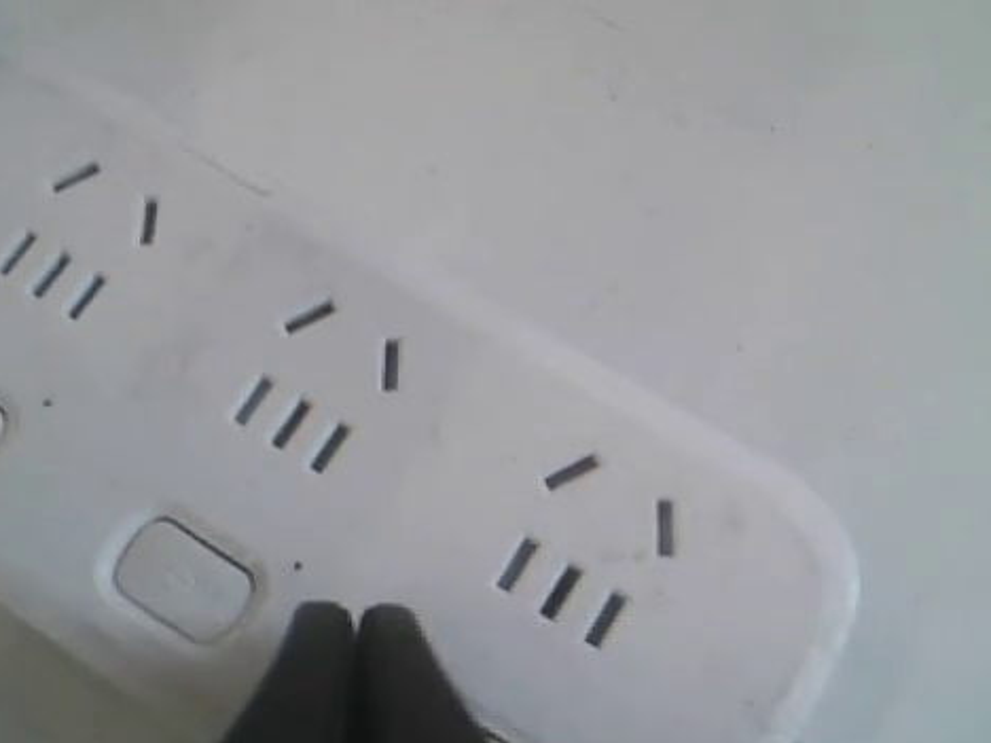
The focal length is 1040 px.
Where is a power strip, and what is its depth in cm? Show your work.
Position in the image: (164, 418)
Endpoints: (97, 665), (329, 244)
Apparent size = √((329 - 97)² + (665 - 244)²) = 481 px
True size ≈ 6.0 cm
Depth = focal length × true size / apparent size = 1040 × 6.0 / 481 = 13.0 cm
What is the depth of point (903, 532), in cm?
14.5
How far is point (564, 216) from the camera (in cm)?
16.3
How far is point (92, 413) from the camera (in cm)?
13.0
